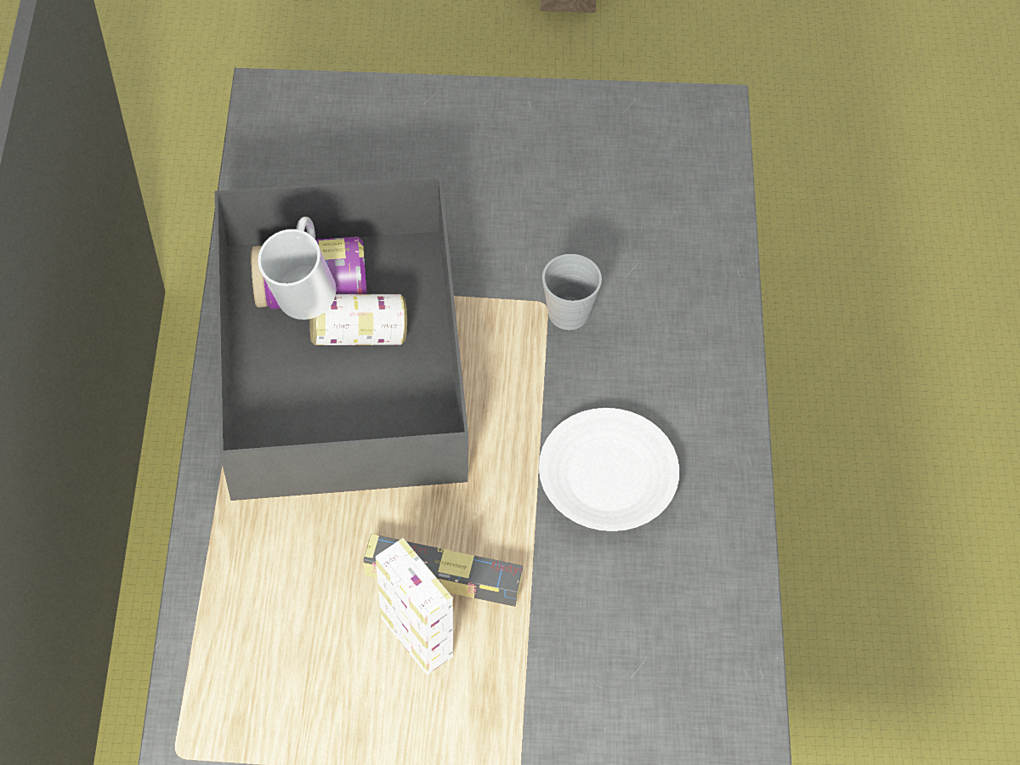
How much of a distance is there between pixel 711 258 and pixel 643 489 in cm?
38.1

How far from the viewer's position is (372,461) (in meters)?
2.179

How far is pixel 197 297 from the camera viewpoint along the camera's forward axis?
3.122 metres

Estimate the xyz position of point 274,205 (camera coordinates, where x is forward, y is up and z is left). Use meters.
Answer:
(2.367, 0.237, 0.315)

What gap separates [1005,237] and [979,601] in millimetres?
744

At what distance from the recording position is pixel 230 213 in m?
2.373

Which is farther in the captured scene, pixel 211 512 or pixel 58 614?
pixel 58 614

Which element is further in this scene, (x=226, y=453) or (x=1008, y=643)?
(x=1008, y=643)

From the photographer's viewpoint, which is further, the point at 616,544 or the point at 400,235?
the point at 400,235

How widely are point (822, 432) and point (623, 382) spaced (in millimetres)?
777

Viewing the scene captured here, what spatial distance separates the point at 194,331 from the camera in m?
3.083

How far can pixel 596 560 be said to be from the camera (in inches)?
86.50

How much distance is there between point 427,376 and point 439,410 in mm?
56

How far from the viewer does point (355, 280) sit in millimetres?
2322

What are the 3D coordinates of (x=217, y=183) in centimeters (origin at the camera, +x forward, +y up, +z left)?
(325.6, 36.7, 53.9)

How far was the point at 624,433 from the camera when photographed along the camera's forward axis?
2.283 m

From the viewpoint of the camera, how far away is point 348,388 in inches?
91.18

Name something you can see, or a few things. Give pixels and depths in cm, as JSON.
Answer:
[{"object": "mug", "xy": [293, 266], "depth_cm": 230.1}]
